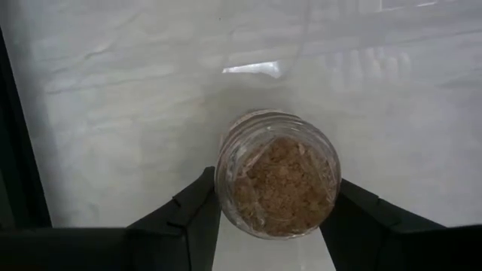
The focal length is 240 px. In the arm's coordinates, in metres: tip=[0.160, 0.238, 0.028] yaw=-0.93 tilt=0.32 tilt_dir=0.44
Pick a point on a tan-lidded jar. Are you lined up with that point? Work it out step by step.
Tan-lidded jar: at (278, 175)
Spot straight below the gripper: (265, 180)
Offset right in the image ~ -0.001 m
Offset up in the image ~ 0.008 m
Image right, in the arm's axes = (cos(yaw), sin(yaw)) = (cos(-0.93), sin(-0.93)) = (0.598, -0.802)
Image up, in the arm's axes = (-sin(yaw), cos(yaw)) = (0.802, 0.598)
Move = offset right * image right + offset up * image up = -0.001 * (0.598, -0.802) + 0.008 * (0.802, 0.598) = (0.006, 0.006) m
Goal = tip + move = (0.160, 0.238) + (0.006, 0.006) = (0.166, 0.244) m
Distance to move = sqrt(0.006**2 + 0.006**2) = 0.008 m
Lined up (within 0.02 m)? 0.008 < 0.02, so yes
